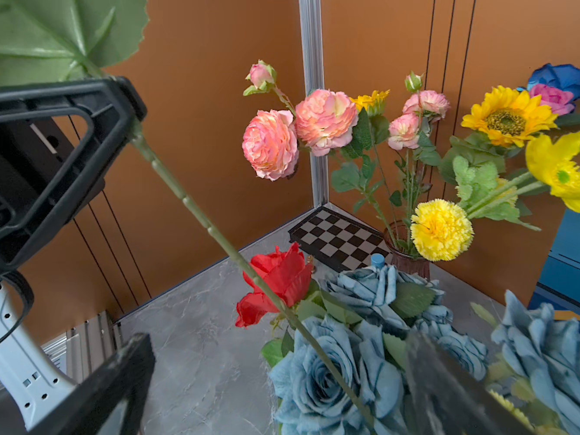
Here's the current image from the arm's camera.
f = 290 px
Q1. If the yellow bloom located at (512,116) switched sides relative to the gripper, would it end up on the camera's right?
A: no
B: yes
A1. A: no

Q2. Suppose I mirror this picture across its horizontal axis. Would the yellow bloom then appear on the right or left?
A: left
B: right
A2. B: right

